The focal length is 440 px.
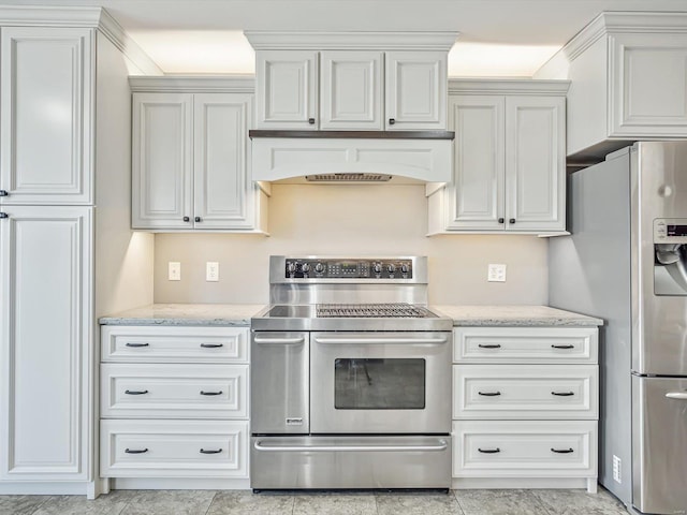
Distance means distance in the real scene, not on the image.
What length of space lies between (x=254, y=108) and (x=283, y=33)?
16.6 inches

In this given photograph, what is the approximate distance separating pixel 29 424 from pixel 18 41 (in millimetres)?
1877

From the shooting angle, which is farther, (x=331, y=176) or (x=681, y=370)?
(x=331, y=176)

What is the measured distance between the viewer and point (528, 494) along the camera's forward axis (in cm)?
223

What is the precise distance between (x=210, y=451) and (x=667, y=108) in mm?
2886

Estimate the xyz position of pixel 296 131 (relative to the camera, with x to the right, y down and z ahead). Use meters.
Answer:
(-0.25, -0.68, 2.35)

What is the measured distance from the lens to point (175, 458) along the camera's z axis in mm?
2201

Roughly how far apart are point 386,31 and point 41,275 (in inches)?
85.1

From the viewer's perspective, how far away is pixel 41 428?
2.13 metres

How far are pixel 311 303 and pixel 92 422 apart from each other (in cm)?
132

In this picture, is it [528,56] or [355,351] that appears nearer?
[355,351]

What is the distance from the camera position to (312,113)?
2377 millimetres

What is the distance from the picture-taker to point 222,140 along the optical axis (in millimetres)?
2506

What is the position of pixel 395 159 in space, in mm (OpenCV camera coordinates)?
(285, -537, 2383)

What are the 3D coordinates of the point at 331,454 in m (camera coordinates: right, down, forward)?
(-0.06, 0.99, 2.19)

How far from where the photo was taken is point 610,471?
86.4 inches

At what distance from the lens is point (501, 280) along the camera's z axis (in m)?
2.88

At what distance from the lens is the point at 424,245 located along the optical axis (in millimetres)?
2873

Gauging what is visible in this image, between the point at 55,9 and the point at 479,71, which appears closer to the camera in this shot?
the point at 55,9

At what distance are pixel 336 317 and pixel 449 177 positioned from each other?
0.97 metres

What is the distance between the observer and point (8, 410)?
2.12 m
